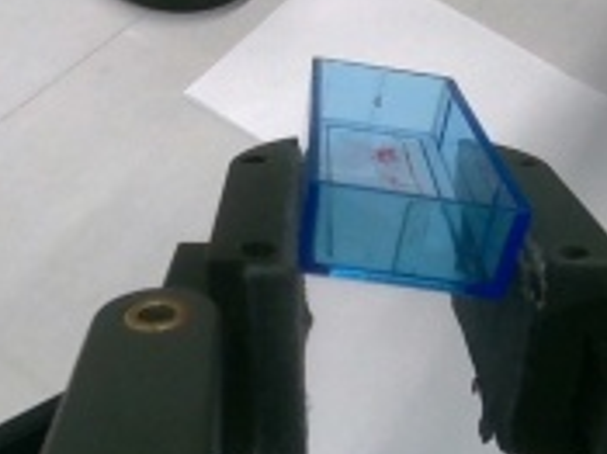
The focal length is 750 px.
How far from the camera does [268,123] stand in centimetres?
25.5

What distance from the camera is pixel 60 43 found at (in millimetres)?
262

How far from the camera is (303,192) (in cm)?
9.6

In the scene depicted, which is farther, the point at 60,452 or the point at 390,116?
the point at 390,116

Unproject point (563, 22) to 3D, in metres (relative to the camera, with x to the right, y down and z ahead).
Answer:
(0.107, -0.083, 0.309)

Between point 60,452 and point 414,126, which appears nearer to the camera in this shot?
point 60,452

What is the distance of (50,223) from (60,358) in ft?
0.143

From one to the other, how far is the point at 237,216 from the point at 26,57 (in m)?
0.189

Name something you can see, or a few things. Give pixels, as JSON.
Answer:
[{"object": "blue transparent cap", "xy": [400, 181]}]

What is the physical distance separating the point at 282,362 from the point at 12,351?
136 mm

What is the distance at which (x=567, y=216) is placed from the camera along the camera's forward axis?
98 mm

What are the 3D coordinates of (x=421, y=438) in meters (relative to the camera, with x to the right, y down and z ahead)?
(0.032, 0.058, 0.200)

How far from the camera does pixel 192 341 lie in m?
0.075

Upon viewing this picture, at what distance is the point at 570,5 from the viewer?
1.033 feet

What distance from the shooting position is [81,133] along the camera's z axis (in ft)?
0.793

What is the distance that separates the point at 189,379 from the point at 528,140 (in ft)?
0.737

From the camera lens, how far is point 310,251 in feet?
0.308

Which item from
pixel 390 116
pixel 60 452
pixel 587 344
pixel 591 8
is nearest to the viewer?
pixel 60 452
